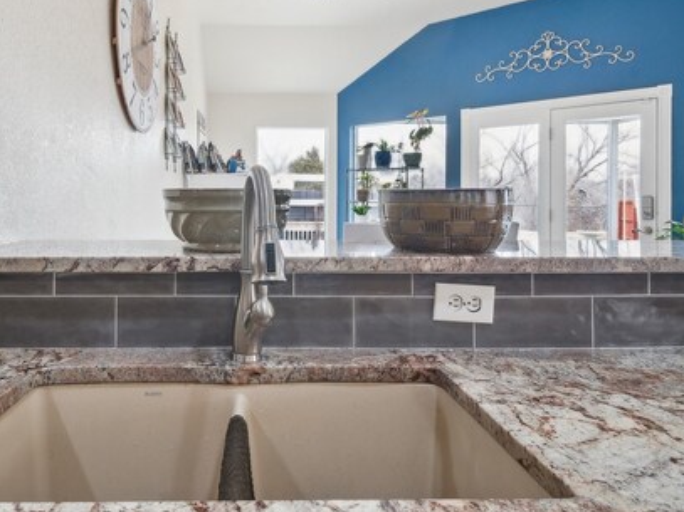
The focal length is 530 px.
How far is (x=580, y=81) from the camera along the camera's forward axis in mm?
4815

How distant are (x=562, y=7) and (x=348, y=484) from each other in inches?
197

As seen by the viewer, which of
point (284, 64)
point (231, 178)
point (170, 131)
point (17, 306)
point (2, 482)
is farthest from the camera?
point (284, 64)

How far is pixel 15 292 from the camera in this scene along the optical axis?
2.96 feet

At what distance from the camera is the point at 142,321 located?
95cm

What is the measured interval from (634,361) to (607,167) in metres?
4.29

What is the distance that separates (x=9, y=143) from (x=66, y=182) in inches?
14.3

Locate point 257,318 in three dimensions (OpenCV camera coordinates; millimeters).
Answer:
(-136, 96, 841)

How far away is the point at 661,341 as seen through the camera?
1111mm

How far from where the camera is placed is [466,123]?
17.8 ft

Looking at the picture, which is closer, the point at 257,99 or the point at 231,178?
the point at 231,178

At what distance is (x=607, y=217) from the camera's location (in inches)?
191

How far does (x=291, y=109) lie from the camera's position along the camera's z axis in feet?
21.5

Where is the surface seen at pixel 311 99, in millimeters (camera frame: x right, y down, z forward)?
(-394, -1971, 6542)

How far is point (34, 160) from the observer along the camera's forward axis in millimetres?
1188

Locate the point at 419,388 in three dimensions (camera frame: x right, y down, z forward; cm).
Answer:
(12, 22, 94)

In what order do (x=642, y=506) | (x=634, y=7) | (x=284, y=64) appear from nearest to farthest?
1. (x=642, y=506)
2. (x=634, y=7)
3. (x=284, y=64)

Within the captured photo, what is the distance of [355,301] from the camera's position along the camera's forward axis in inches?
40.0

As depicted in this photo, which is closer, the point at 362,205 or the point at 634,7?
the point at 634,7

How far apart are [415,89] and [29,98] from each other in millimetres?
5082

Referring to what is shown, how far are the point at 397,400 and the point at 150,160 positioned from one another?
2.11m

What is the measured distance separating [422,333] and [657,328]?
1.46 ft

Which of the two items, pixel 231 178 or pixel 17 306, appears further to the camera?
pixel 231 178
